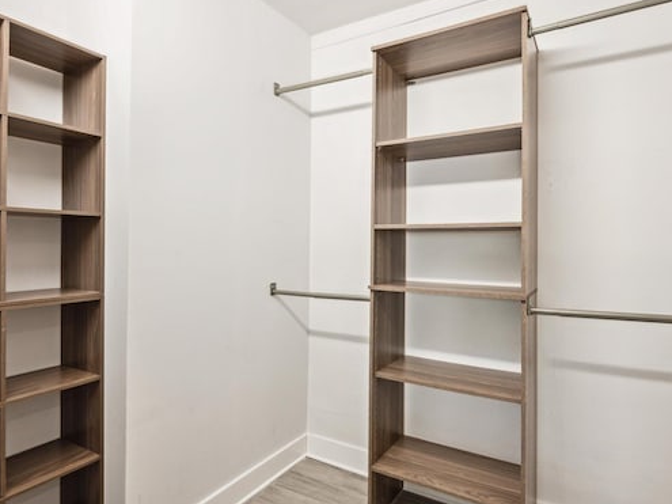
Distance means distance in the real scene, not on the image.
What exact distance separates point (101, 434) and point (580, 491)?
207 centimetres

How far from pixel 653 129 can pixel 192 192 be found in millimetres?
2033

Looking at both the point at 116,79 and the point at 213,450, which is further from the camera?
the point at 213,450

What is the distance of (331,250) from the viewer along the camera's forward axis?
8.30 feet

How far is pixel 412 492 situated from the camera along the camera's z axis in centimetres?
216

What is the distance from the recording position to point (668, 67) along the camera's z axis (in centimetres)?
159

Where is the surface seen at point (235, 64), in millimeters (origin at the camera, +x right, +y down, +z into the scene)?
(-514, -971, 2120)

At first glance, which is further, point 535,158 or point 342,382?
point 342,382

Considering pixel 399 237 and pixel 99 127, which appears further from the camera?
pixel 399 237

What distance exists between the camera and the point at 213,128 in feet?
6.57

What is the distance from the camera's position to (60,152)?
1.73 meters

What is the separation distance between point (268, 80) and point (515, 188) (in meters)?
1.48

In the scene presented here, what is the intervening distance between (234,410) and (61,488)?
73 cm

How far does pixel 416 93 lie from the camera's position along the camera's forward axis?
2186 millimetres

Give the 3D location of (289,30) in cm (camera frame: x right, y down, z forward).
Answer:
(-27, -134, 246)

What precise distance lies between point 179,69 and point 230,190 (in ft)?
1.90

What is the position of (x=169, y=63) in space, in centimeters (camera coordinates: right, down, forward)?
(-72, -82, 180)

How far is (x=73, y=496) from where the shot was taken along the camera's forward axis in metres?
1.73

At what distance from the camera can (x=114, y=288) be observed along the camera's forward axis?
1.69 m

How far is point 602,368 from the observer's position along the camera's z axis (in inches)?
67.7

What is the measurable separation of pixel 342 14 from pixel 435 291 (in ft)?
5.71
